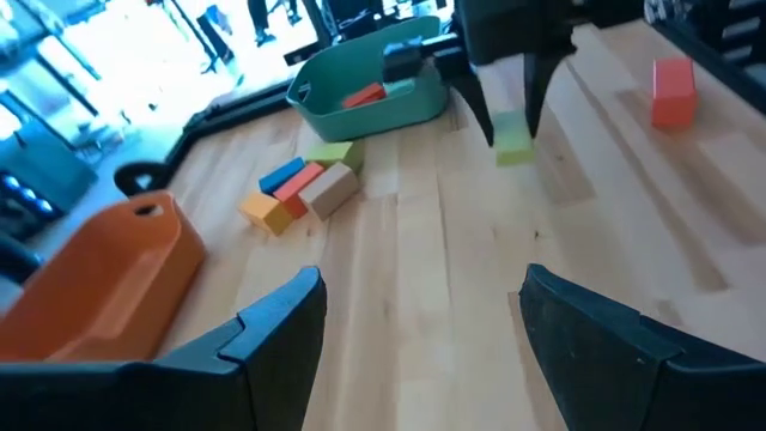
Q: Can I get the width of the green block seen at [515, 150]?
A: 2.9 cm
Q: How far back from the lens is the green block seen at [515, 150]?
A: 31.7 cm
Q: So how far away from us is the red block seen at [674, 105] in this picture?
A: 33.3 cm
